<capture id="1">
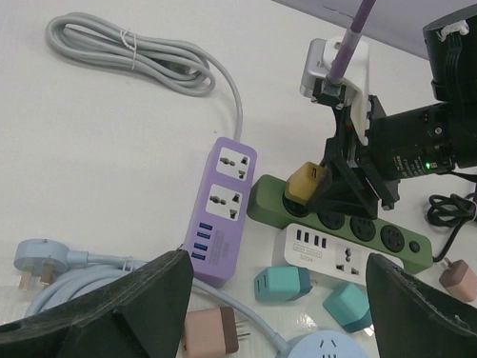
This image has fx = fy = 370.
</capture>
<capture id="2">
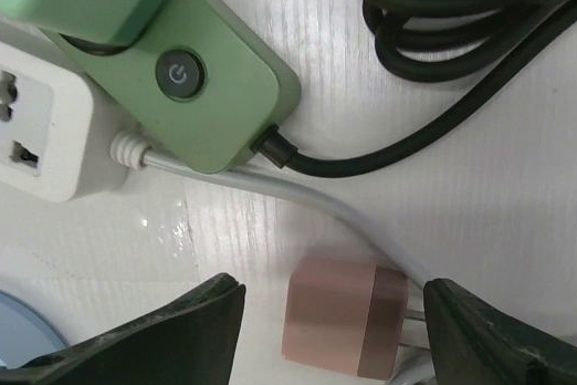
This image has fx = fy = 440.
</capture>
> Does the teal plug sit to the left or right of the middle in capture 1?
right
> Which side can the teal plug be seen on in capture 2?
left
